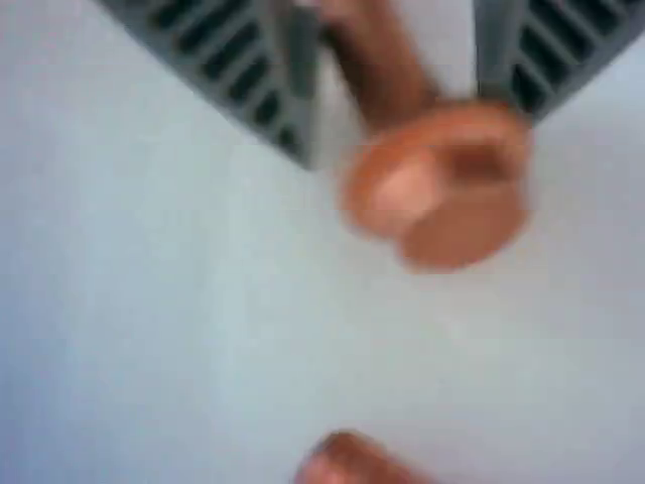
Prompt: Between the spot at pixel column 86, row 251 and the spot at pixel column 45, row 30, what's the distance? Answer in millimetres. Return JSON.
Response: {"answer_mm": 61}

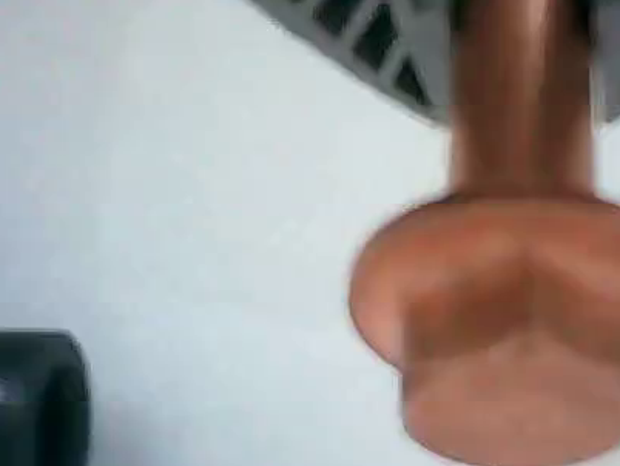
Prompt: Between the spot at pixel column 121, row 255 and the spot at pixel column 13, row 53, what's the distance? Answer in millimetres. Return JSON.
Response: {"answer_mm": 52}

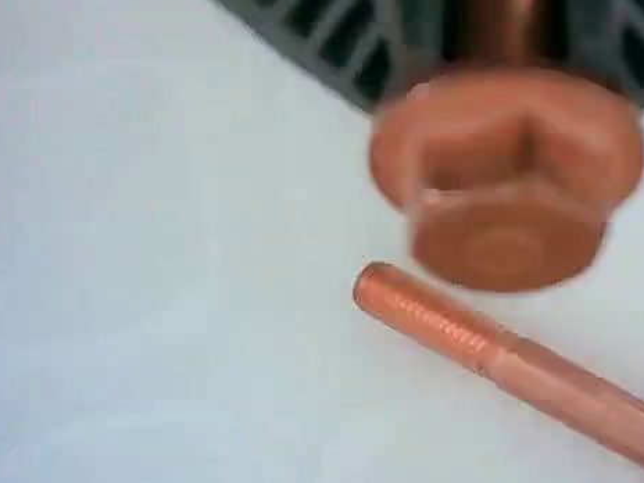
Prompt: Between the spot at pixel column 181, row 146 and the spot at pixel column 15, row 442, what's the distance? Answer in millimetres. Return JSON.
Response: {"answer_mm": 128}

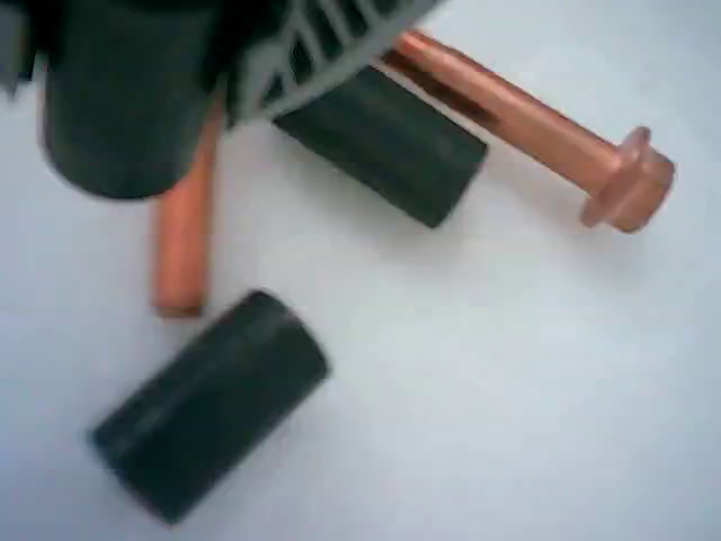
Prompt: Between the spot at pixel column 1, row 246 and the spot at pixel column 6, row 107, what's the distance? Answer in millimetres. Return JSON.
Response: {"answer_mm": 56}

